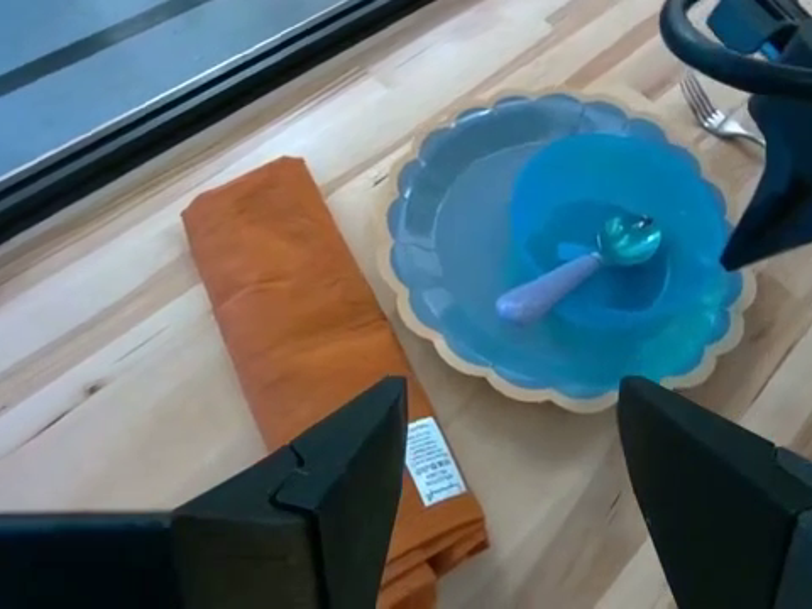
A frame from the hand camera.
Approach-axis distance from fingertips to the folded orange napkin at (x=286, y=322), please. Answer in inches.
about 6.5 in
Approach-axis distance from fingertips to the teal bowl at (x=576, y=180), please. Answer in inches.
about 10.5 in
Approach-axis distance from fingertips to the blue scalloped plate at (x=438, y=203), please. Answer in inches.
about 10.0 in
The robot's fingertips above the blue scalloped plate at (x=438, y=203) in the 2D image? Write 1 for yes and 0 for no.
0
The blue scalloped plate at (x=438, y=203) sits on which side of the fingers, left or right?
left
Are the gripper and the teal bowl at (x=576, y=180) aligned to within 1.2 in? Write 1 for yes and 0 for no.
0
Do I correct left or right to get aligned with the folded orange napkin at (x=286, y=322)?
left
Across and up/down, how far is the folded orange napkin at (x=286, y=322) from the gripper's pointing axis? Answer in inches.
left by 4.2 in / down by 1.8 in
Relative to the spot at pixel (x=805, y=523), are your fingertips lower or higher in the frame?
higher
